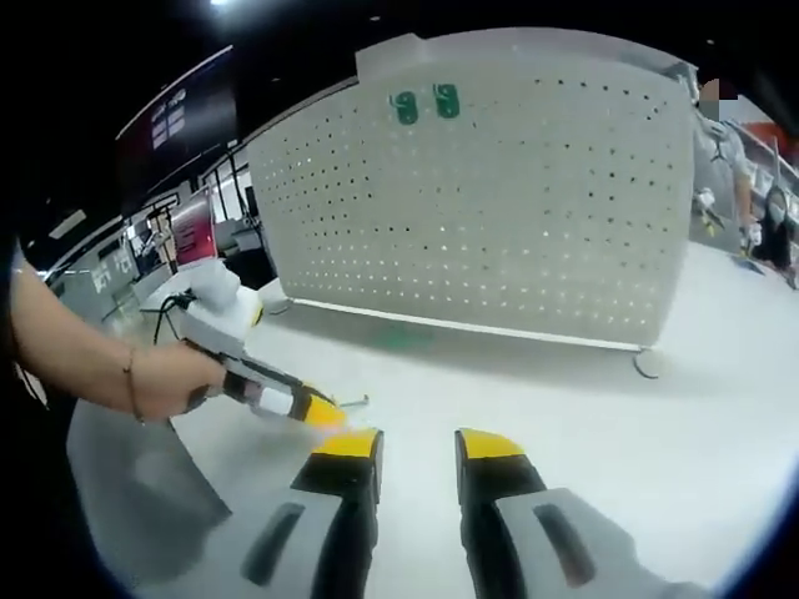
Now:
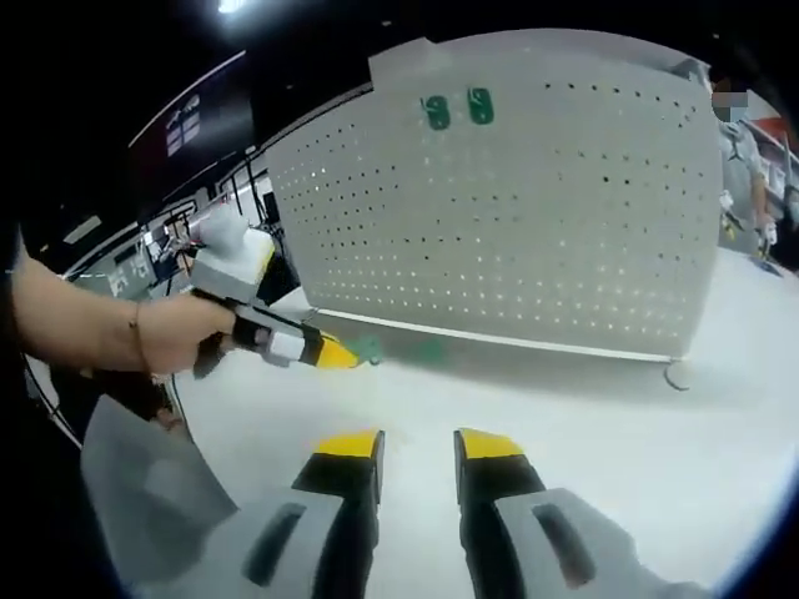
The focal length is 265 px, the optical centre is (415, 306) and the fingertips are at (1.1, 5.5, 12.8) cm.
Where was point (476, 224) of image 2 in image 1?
[445, 215]
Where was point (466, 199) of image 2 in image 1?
[433, 191]
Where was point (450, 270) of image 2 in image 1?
[422, 259]
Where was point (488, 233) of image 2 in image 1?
[458, 225]
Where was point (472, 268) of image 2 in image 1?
[445, 258]
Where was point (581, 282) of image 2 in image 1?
[550, 272]
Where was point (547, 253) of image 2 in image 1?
[516, 244]
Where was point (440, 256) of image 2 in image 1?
[412, 246]
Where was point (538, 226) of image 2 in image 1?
[507, 217]
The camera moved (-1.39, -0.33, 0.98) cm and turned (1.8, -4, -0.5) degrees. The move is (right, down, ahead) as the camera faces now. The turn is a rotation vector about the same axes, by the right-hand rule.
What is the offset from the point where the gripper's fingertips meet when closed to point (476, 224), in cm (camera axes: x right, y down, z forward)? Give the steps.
In image 1: (445, 215)
Lens distortion: too large to triangulate
Depth by eye ≈ 30.3 cm
Right of the camera ≈ 7.3 cm
Down from the camera ≈ -10.0 cm
From the fingertips = (right, down, depth) − fingertips = (7.3, -10.0, 30.3) − (1.1, 5.5, 12.8) = (6.2, -15.5, 17.5) cm
Between the fingers? no
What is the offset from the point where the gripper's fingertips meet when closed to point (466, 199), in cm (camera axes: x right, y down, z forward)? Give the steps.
In image 1: (433, 191)
Lens distortion: too large to triangulate
Depth by eye ≈ 29.1 cm
Right of the camera ≈ 6.0 cm
Down from the camera ≈ -12.8 cm
From the fingertips = (right, down, depth) − fingertips = (6.0, -12.8, 29.1) − (1.1, 5.5, 12.8) = (4.9, -18.3, 16.3) cm
Between the fingers? no
